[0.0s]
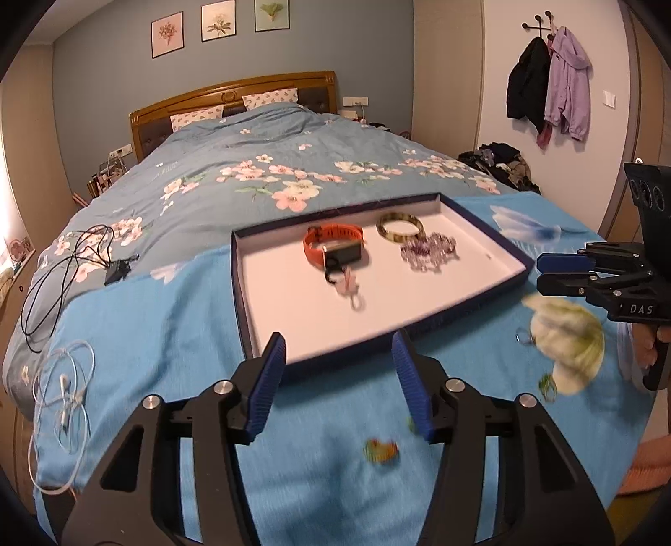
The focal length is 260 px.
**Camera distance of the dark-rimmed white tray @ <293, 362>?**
6.1 inches

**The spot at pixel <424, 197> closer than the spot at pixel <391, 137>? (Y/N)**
Y

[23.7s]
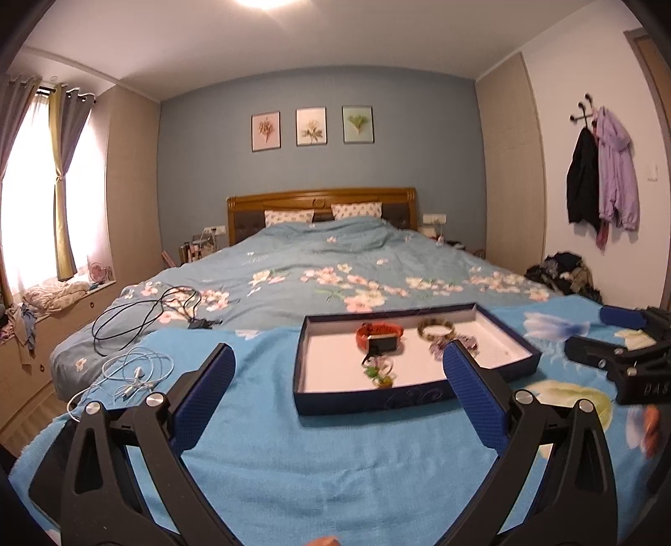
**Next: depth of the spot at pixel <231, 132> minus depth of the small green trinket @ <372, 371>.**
74.8 inches

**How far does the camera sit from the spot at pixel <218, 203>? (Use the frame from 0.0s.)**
19.6 inches

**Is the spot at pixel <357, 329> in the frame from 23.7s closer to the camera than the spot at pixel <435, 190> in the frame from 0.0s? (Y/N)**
Y

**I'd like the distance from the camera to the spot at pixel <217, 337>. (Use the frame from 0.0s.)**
8.0 inches

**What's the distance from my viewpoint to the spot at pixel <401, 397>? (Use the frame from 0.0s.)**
6.5 inches

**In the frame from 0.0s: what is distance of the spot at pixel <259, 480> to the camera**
4.5 inches

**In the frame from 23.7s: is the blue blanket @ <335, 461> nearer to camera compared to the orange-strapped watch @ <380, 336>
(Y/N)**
Y

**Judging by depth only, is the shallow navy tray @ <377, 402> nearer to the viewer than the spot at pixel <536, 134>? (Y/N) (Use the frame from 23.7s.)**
Y

